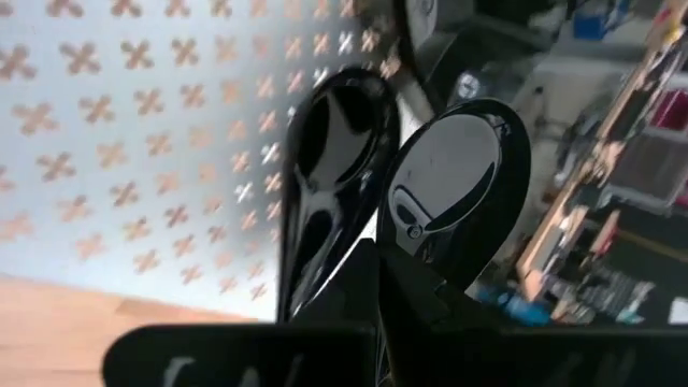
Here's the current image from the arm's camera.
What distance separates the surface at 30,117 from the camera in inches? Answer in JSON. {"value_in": 2.9}
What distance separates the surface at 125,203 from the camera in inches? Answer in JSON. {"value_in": 3.7}
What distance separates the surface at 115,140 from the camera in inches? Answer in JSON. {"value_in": 3.4}
